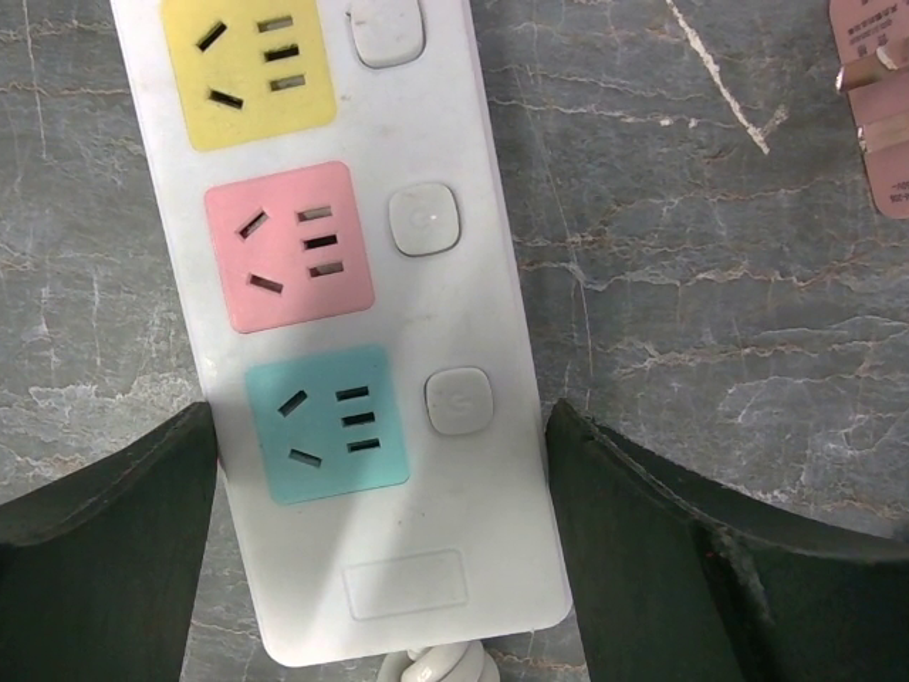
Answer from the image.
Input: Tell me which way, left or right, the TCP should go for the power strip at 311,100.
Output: Left, judging by the image.
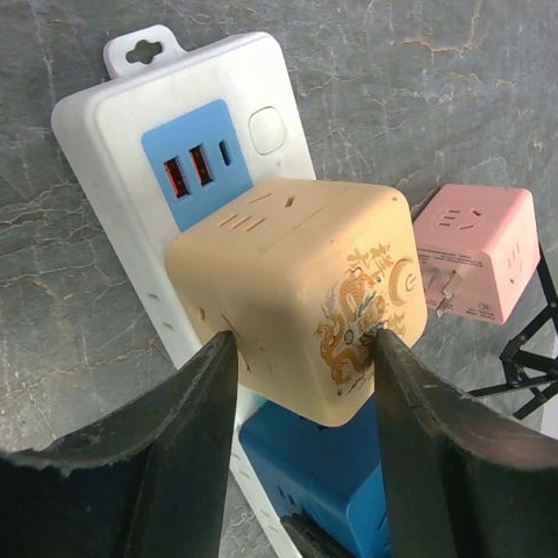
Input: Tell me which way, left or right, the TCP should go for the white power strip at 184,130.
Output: Left, judging by the image.
